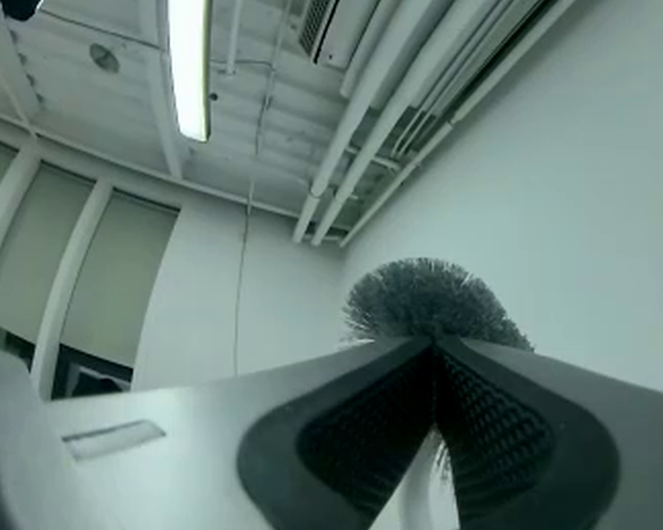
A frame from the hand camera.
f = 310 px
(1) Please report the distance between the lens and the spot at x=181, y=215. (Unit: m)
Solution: 2.81m.
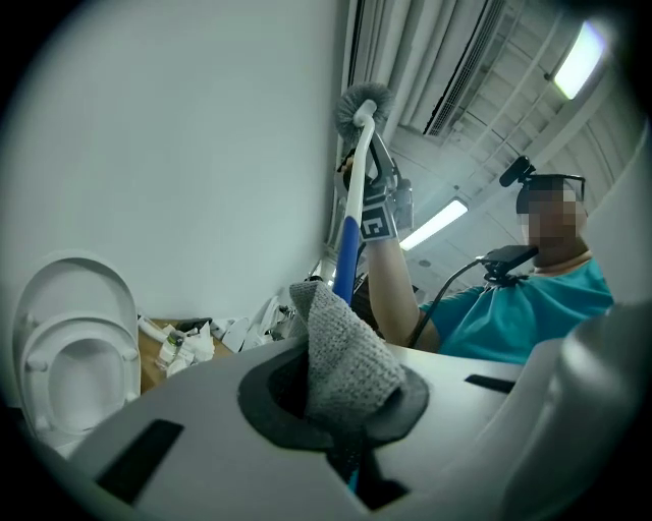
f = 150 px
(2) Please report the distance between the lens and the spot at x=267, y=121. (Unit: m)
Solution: 0.61m.
